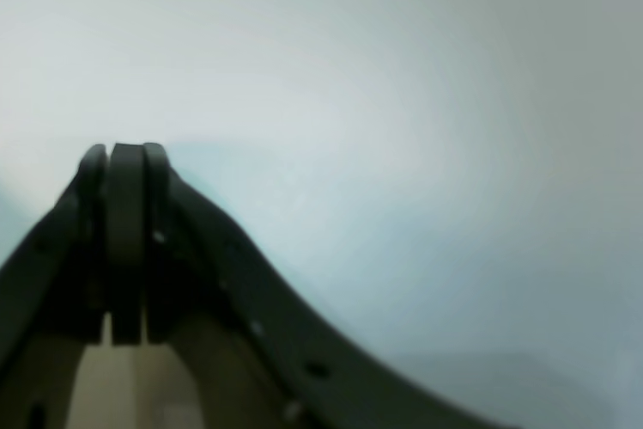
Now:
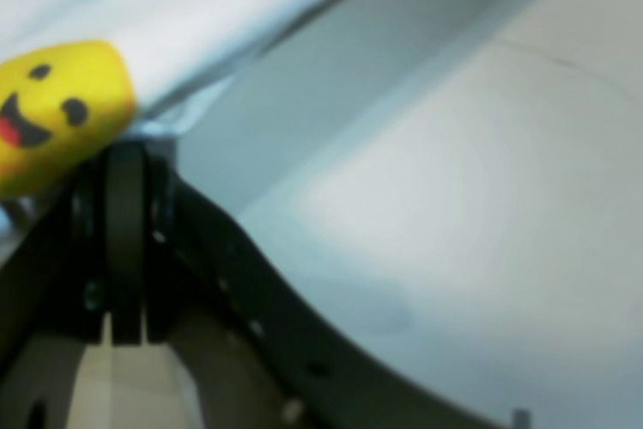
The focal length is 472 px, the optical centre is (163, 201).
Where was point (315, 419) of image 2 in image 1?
on the gripper
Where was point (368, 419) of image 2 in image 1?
on the gripper
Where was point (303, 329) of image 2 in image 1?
on the gripper
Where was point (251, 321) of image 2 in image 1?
on the gripper
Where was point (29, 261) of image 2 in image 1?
on the gripper
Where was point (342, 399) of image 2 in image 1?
on the gripper
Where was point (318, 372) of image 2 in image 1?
on the gripper
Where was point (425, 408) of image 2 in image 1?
on the gripper
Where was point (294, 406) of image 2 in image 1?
on the gripper
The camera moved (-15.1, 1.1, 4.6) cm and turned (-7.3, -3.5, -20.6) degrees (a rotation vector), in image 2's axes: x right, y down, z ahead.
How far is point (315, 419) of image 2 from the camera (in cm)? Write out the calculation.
In image 1: it moves with the camera, so can't triangulate
Estimated depth ~ 5.1 cm
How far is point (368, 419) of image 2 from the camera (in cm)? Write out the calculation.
In image 1: it moves with the camera, so can't triangulate
Estimated depth ~ 5.0 cm
